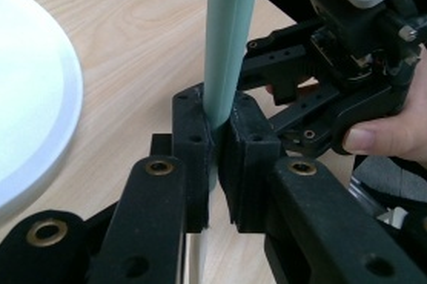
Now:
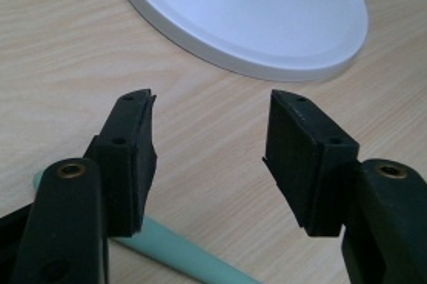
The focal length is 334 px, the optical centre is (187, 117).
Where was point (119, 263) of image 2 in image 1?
out of view
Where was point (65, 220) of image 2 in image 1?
on the gripper
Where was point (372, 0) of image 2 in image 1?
[108, 55]
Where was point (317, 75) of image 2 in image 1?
out of view
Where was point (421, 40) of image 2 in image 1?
[165, 92]
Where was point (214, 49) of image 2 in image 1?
out of view
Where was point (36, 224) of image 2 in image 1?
on the gripper
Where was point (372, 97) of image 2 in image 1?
[88, 204]
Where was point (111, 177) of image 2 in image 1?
on the gripper
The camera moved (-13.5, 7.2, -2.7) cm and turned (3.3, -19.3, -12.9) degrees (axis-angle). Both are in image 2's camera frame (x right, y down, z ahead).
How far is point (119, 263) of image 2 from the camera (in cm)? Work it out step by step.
Match in image 1: out of view, so can't triangulate
Estimated depth ≈ 13.3 cm
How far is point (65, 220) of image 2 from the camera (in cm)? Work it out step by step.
Match in image 1: it moves with the camera, so can't triangulate
Estimated depth ≈ 6.0 cm
